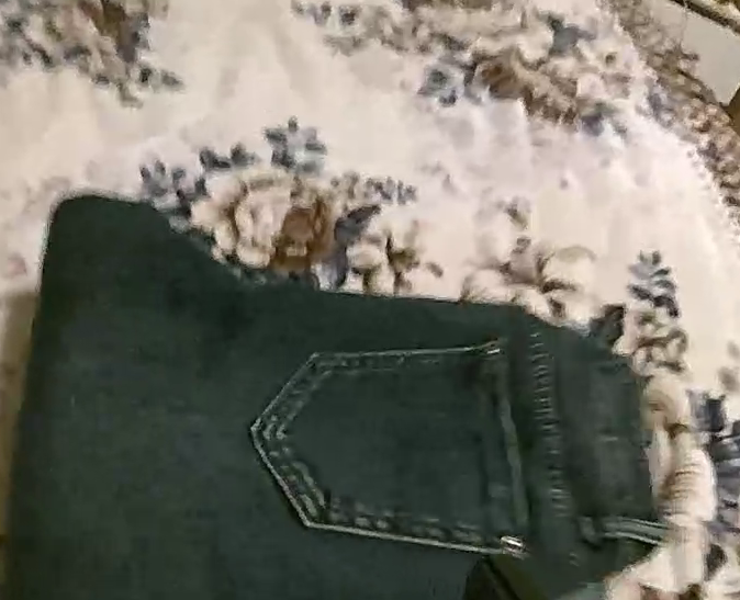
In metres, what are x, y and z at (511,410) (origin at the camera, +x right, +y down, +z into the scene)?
(0.072, 0.053, 0.327)

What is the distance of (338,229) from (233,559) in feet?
0.92

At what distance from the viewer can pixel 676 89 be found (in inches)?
32.64

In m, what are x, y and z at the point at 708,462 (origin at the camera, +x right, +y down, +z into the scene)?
(0.262, 0.111, 0.450)

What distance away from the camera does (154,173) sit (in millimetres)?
467

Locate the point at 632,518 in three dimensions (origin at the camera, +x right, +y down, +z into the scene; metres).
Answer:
(0.136, 0.103, 0.305)

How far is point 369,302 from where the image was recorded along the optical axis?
0.35m

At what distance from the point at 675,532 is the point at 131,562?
35.8 cm

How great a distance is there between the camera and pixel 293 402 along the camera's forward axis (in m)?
0.30

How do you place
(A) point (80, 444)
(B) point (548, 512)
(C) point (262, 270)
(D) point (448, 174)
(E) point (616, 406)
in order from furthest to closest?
(D) point (448, 174) → (C) point (262, 270) → (E) point (616, 406) → (B) point (548, 512) → (A) point (80, 444)

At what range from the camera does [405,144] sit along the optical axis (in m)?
0.56

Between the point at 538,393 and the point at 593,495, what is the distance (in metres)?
0.06

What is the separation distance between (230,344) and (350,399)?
6.3 cm

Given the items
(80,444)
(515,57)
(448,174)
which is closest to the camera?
(80,444)

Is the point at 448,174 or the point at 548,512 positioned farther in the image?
the point at 448,174

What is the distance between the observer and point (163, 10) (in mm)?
609

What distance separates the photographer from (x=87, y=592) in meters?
0.22

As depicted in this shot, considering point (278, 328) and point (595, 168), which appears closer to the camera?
point (278, 328)

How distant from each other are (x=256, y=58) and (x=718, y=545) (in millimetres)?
557

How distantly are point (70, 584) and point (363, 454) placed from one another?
0.14 metres

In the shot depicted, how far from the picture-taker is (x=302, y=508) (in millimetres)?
273

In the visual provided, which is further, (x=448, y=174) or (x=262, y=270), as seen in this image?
(x=448, y=174)

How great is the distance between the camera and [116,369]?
10.93 inches
